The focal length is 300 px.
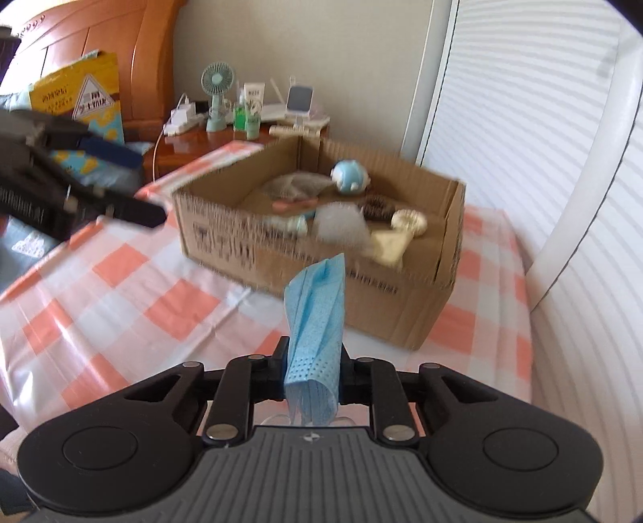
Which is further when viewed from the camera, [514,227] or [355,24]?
[355,24]

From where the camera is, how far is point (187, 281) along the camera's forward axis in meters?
0.281

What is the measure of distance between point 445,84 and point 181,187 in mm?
874

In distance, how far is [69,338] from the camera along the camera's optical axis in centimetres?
21.0

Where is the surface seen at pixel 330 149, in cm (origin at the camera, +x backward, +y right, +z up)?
(-41.4, 2.7, 18.8)

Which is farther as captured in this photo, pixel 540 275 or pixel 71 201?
pixel 540 275

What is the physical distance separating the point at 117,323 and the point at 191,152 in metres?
0.567

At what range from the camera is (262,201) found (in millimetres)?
361

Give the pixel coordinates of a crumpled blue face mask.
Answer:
(316,322)

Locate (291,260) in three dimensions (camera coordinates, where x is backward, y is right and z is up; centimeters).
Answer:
(-23.2, -1.5, 1.2)

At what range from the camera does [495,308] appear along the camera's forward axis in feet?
0.927

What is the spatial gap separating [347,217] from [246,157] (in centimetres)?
14.3

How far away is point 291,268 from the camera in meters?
0.238

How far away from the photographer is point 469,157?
1.997 feet

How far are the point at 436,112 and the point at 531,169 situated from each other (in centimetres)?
55.9

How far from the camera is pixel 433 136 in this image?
0.847 meters

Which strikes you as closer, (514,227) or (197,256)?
(197,256)

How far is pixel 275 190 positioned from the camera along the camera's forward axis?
36.9 centimetres
